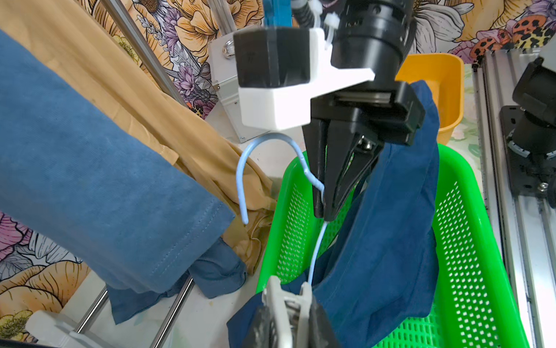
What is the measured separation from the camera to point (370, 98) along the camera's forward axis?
0.168 m

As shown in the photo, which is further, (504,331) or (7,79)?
(504,331)

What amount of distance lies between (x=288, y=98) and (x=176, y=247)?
120 millimetres

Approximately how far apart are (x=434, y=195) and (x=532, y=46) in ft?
1.757

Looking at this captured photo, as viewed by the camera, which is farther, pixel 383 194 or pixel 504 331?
pixel 383 194

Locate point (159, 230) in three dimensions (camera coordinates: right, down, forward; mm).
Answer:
(-75, 34, 161)

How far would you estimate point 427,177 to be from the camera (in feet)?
1.106

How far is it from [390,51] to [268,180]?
13.39 inches

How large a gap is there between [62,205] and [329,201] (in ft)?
0.542

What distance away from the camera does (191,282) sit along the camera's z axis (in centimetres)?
41.6

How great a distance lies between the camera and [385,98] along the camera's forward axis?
0.161m

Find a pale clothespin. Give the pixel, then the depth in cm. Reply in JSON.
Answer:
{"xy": [285, 322], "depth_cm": 8.3}

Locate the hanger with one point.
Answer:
[239, 186]

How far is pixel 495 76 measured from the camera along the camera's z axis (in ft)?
1.765

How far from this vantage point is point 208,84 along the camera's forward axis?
805mm

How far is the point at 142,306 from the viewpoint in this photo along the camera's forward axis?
0.440m

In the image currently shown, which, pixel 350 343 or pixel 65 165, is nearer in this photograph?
pixel 65 165

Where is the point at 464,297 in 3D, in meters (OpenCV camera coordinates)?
(0.222, 0.137, 0.274)

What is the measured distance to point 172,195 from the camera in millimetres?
161
